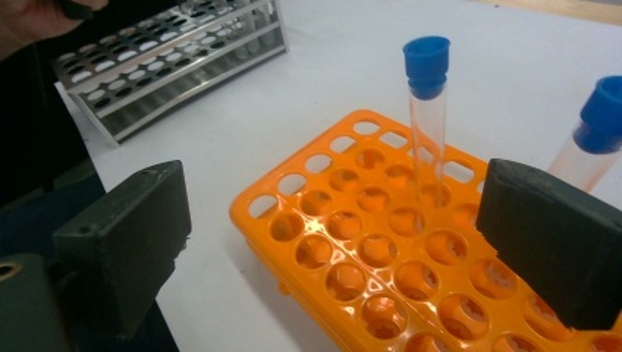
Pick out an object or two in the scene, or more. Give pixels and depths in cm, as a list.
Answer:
- orange rack (367, 264): 15.0 cm

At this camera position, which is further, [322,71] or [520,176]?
[322,71]

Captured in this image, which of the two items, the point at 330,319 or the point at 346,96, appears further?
the point at 346,96

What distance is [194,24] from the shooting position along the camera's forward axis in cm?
34.7

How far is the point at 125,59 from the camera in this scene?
1.076 feet

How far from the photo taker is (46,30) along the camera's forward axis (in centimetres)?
31.9

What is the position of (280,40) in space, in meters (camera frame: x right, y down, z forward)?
(-0.038, -0.175, 0.410)

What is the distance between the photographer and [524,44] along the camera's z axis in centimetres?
33.9

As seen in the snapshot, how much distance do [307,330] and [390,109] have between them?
21.0 cm

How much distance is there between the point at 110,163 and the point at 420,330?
0.325 metres

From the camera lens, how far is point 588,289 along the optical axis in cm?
6.3

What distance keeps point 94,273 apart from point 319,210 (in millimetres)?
130

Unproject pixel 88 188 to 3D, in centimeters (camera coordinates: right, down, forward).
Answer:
(-26.5, 1.5, 37.9)

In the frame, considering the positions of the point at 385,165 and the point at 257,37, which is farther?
the point at 257,37

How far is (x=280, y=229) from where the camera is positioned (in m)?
0.177

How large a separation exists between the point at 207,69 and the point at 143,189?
1.098 feet

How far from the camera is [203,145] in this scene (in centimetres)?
31.5

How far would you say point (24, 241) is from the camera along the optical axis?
1.050ft
